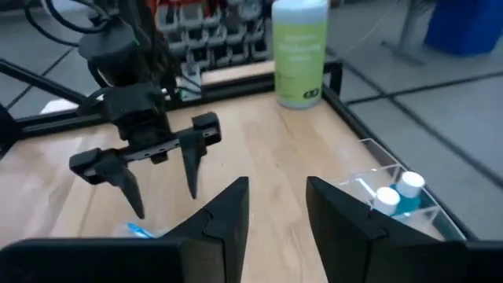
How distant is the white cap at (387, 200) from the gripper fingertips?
About 222 millimetres
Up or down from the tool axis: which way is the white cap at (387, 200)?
Down
